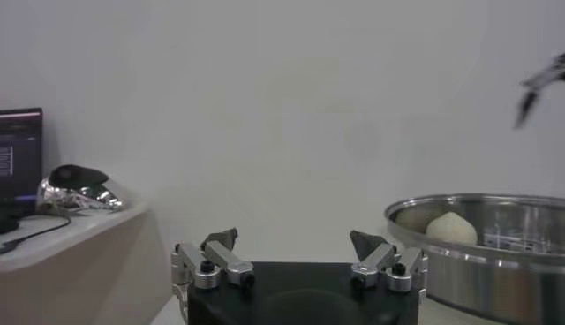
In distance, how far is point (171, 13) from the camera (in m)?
0.68

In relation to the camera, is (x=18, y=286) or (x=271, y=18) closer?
(x=271, y=18)

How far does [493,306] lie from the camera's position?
0.947 ft

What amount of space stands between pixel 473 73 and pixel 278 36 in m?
0.45

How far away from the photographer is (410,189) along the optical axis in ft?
2.25

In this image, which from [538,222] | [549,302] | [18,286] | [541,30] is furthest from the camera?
[18,286]

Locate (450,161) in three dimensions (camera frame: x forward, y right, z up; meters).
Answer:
(0.673, 0.389, 0.006)

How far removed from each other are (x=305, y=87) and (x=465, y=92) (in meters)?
0.36

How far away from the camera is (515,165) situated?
0.66 meters

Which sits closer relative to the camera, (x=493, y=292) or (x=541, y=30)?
(x=493, y=292)

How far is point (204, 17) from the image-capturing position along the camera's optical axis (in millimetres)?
677

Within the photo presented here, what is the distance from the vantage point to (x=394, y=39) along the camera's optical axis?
655mm

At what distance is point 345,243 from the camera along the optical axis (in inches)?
27.87

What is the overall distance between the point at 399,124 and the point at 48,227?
0.75 m

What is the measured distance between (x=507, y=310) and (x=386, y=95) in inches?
19.25

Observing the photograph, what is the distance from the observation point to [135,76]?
702mm

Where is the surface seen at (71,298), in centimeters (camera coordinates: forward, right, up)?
(76.5, -56.7, -35.7)

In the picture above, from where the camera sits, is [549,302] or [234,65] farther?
[234,65]

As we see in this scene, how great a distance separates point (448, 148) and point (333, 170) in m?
0.27

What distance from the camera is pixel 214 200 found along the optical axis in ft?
2.35

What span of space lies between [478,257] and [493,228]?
25.7cm

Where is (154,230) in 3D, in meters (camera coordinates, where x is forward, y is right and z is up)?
(0.735, -0.330, -0.170)

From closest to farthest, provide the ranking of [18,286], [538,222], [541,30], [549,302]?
[549,302], [538,222], [541,30], [18,286]
